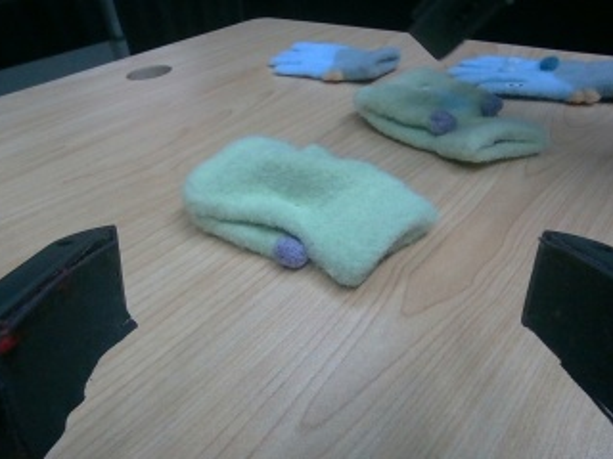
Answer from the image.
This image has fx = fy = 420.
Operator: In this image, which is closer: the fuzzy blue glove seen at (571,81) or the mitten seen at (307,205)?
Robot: mitten
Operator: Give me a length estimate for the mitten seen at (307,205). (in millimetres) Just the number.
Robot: 109
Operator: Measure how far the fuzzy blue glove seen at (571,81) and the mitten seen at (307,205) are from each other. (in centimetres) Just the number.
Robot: 24
